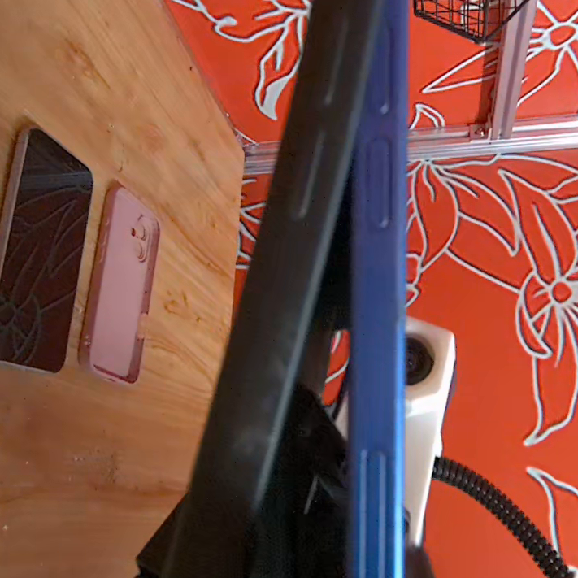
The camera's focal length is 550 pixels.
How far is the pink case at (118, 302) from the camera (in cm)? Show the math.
True size ≈ 14.9 cm
Edge pixels: (107, 376), (135, 197)
Size in pixels = √((135 - 107)² + (376 - 197)²) = 181 px
Distance = focal length × true size / size in pixels = 550 × 14.9 / 181 = 45.3 cm
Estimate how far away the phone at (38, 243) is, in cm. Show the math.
True size ≈ 14.6 cm
Edge pixels: (20, 366), (54, 140)
Size in pixels = √((54 - 20)² + (366 - 140)²) = 229 px
Distance = focal length × true size / size in pixels = 550 × 14.6 / 229 = 35.1 cm
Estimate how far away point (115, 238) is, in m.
0.459
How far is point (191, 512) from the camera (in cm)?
7.4
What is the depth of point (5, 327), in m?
0.332
